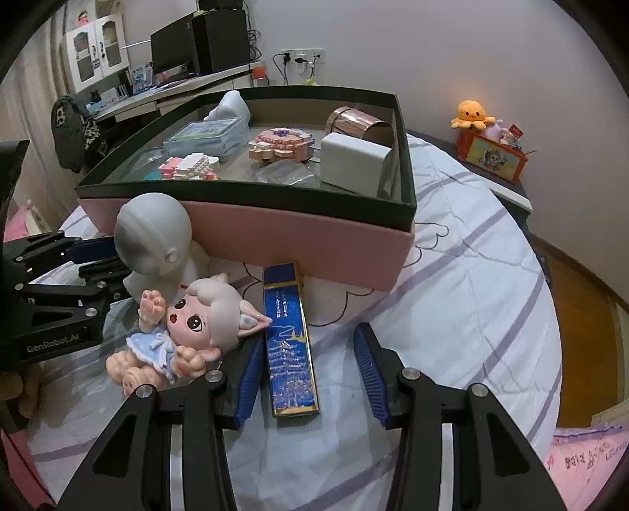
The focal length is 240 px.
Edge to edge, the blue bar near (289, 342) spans 2 cm.
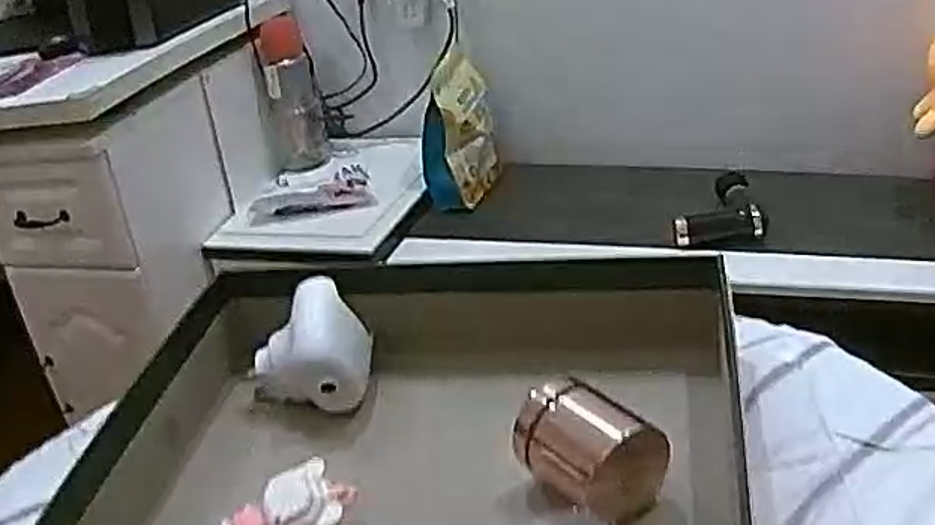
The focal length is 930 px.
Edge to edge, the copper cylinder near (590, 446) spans 5 cm.
